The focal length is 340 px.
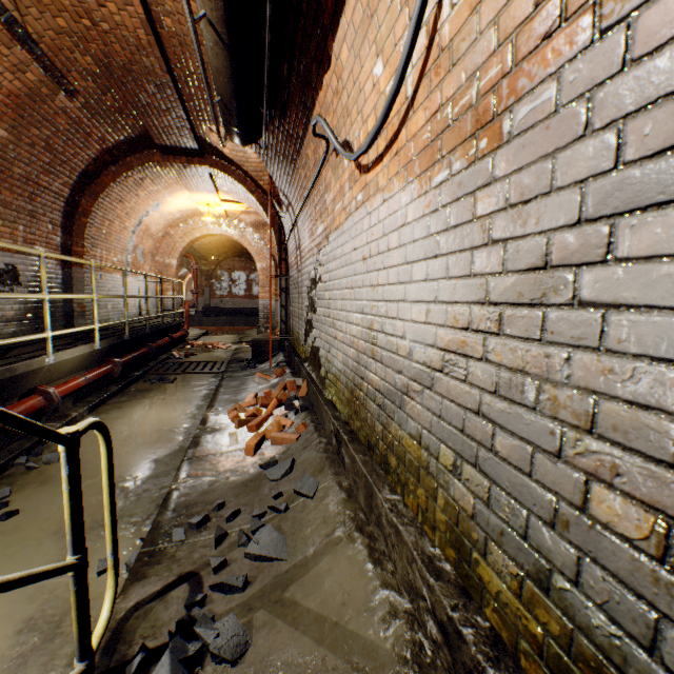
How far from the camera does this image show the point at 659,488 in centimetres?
62

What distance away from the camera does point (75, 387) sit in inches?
184

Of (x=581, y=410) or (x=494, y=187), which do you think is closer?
(x=581, y=410)

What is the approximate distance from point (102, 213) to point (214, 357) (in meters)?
4.40

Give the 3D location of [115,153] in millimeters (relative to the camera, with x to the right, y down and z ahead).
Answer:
(-4433, -3674, 6738)

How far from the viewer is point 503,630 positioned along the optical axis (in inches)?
40.3

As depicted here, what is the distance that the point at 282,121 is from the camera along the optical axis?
4.13m

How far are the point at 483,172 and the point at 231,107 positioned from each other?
3239 mm

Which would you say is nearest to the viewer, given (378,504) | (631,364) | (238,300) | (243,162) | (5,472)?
(631,364)

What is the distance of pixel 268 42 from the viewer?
2389mm

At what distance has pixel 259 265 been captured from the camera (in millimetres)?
13742

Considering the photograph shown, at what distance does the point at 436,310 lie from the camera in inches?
54.4

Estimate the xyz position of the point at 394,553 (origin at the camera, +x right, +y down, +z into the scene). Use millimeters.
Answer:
(269, 1013, 1578)

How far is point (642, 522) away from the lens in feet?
2.12

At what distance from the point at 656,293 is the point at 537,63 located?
66 centimetres

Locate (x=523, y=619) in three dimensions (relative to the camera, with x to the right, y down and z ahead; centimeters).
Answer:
(52, 79, 94)

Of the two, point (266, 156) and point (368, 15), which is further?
point (266, 156)

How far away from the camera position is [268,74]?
8.95 feet

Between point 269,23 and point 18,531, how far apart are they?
156 inches

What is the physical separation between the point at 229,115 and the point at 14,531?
13.3 feet

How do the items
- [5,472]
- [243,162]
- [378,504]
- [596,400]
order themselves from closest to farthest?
[596,400] → [378,504] → [5,472] → [243,162]

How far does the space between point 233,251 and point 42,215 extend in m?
18.4

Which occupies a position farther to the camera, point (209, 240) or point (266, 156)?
point (209, 240)
